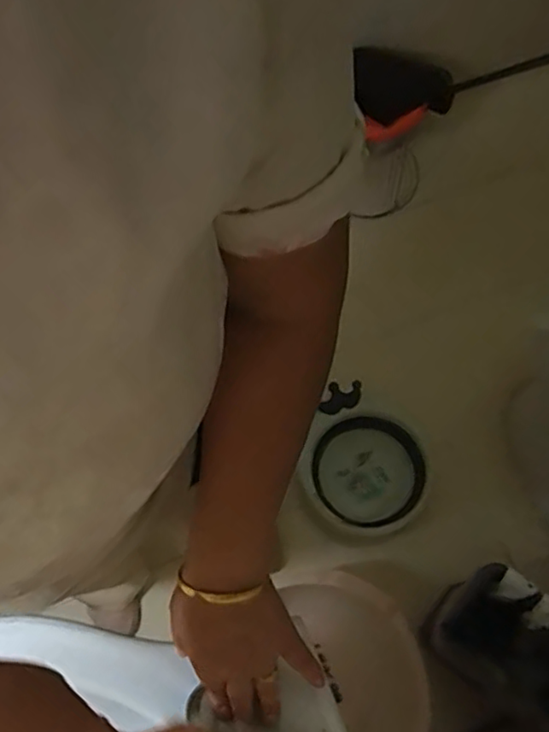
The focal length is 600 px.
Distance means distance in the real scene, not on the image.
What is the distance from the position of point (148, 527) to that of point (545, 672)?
2.740ft

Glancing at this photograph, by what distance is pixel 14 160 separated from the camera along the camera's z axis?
0.154 m

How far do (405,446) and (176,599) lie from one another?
0.879 m

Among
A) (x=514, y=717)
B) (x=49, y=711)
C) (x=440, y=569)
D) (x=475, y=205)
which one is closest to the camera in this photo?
(x=49, y=711)

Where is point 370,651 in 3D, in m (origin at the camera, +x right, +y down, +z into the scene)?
(0.159, 0.471, 0.952)

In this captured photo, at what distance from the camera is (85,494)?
0.803 feet

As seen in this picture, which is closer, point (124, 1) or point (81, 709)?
point (124, 1)

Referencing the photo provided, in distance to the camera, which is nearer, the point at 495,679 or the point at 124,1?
the point at 124,1

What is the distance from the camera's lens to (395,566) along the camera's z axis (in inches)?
44.84

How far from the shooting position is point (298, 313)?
0.310m

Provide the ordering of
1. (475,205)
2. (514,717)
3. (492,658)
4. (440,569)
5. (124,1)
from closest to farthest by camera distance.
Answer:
(124,1), (514,717), (492,658), (440,569), (475,205)

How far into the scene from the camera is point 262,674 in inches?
16.50

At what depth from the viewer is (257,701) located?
0.433 meters

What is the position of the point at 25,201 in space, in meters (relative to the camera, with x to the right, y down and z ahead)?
(-0.063, -0.041, 0.159)

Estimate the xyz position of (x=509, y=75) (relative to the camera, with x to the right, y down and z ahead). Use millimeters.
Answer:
(544, -666, 1424)

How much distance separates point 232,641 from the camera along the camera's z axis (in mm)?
407

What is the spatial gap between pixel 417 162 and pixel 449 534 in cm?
91.0

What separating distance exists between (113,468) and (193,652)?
231mm

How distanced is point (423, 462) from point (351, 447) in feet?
0.496

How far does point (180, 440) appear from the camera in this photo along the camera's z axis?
26.4cm

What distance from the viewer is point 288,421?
35.0 centimetres

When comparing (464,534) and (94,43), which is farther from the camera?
(464,534)

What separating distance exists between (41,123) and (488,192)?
58.58 inches
